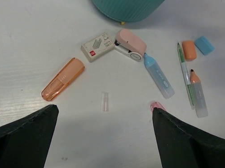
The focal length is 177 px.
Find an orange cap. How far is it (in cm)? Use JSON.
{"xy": [62, 79], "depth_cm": 28.1}
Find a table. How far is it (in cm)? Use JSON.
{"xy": [12, 36], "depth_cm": 27.8}
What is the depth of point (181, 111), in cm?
35.8
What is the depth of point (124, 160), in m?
0.306
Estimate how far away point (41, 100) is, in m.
0.278
